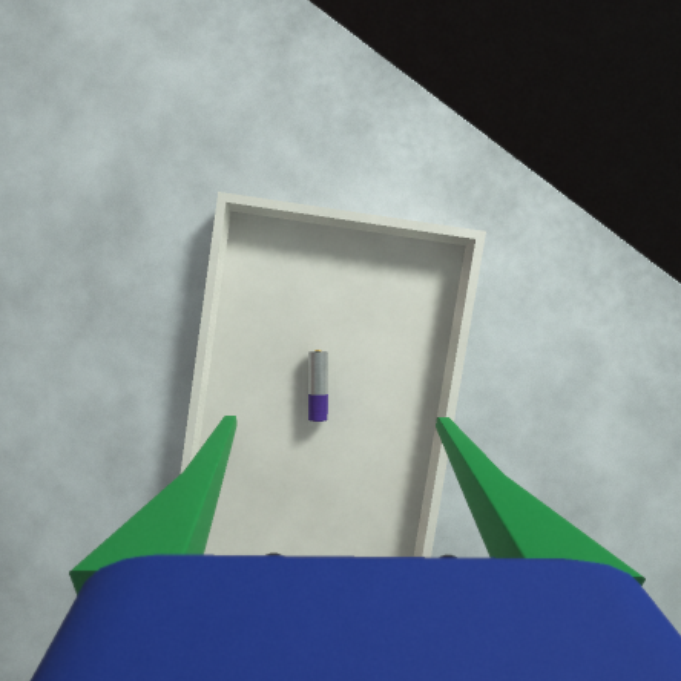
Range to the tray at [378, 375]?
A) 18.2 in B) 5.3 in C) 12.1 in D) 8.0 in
C)
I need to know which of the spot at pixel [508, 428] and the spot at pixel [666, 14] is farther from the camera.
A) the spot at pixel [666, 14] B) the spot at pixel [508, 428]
A)
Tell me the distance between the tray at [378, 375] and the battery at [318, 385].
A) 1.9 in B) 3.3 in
A)
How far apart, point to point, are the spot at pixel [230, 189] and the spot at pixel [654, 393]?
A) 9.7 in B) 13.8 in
B)
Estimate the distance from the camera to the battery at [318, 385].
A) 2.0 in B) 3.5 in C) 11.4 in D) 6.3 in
C)
